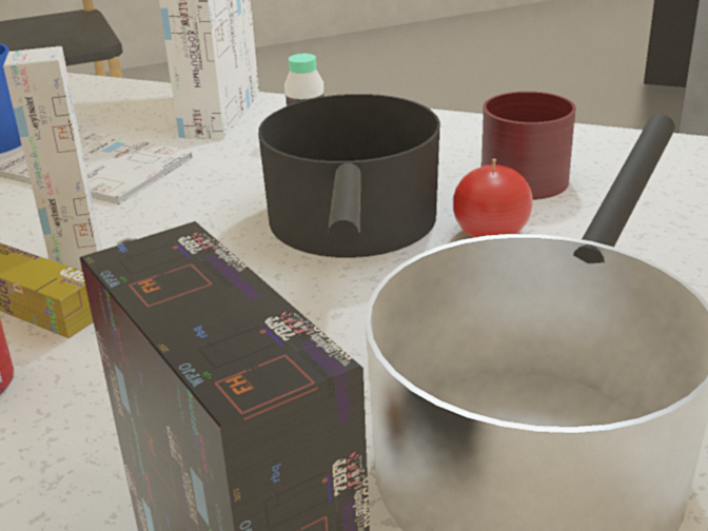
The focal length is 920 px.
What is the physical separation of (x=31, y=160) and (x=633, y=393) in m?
0.514

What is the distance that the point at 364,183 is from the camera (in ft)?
2.607

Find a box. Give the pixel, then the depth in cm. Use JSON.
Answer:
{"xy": [53, 153], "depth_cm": 77.1}

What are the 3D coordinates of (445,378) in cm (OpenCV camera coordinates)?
(6.5, 8.1, 66.2)

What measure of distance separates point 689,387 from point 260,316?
0.301m

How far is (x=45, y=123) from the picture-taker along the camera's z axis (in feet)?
2.484

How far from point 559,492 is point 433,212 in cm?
43.0

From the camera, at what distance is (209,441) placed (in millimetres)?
353

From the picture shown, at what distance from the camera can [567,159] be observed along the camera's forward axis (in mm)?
917

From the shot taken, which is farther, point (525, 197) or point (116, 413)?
point (525, 197)

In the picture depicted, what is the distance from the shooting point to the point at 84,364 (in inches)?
27.81

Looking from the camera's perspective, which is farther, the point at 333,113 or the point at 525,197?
the point at 333,113

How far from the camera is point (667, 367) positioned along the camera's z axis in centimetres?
59.1

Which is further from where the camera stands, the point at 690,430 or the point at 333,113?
the point at 333,113

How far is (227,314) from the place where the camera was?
0.399 metres

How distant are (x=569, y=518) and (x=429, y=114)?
0.487 meters

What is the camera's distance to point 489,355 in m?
0.665

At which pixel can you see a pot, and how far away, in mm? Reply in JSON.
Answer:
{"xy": [543, 368], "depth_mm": 666}

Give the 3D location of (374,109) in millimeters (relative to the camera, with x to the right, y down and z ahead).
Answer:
(21, -158, 930)
